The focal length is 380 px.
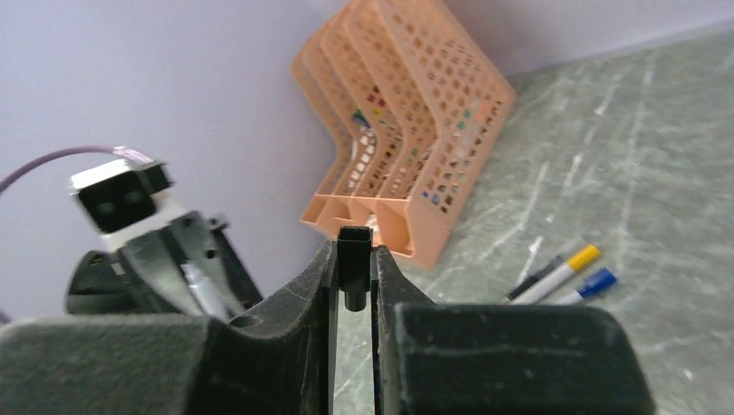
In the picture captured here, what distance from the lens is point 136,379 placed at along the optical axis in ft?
0.104

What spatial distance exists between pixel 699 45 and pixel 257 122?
0.699 metres

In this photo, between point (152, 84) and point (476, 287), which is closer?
point (476, 287)

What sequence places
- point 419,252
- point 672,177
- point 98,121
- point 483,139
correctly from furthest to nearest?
point 98,121, point 483,139, point 419,252, point 672,177

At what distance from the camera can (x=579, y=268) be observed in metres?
0.369

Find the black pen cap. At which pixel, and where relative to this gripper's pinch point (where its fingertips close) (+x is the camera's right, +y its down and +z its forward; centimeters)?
(354, 250), offset (-0.1, -0.2, -0.9)

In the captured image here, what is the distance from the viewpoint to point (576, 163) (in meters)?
0.446

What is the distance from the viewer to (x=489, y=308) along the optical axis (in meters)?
0.035

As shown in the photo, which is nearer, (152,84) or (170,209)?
(170,209)

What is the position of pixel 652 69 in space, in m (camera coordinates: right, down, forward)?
(0.329, -0.161, 0.438)

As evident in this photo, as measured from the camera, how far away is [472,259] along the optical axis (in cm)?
48.4

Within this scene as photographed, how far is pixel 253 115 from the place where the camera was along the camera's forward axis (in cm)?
76.6

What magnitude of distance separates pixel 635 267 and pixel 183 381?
1.297 feet

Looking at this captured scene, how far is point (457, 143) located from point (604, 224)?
0.768ft

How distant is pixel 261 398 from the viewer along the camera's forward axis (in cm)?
5.4

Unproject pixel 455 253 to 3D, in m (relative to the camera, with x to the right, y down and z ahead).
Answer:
(0.112, 0.066, 0.514)

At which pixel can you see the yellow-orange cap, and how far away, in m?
(582, 258), 0.368 m

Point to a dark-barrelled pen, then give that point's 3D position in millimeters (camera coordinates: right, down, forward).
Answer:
(529, 281), at (167, 81, 401)

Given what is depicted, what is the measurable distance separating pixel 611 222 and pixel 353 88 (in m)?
0.468

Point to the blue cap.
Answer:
(599, 279)

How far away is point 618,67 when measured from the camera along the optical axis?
48.0 centimetres
